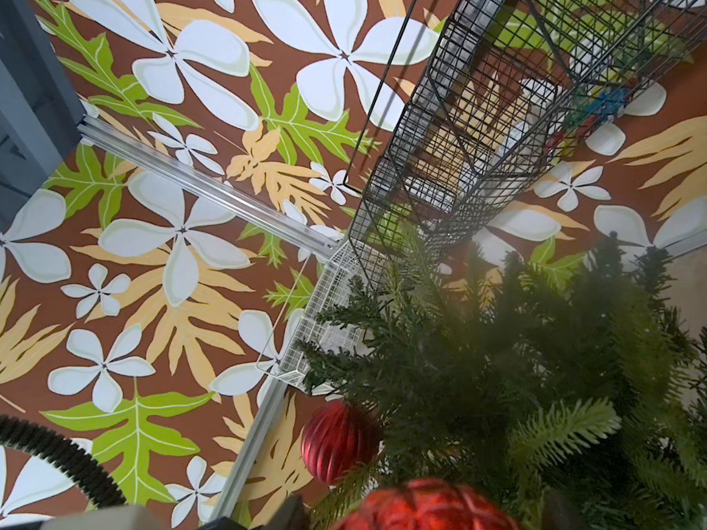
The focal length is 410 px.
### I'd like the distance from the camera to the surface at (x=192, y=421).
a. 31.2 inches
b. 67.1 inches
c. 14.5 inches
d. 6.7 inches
a.

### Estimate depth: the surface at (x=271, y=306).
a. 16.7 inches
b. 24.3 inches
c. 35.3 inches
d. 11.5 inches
c.

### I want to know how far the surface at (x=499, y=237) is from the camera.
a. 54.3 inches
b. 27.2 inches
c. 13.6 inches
b.

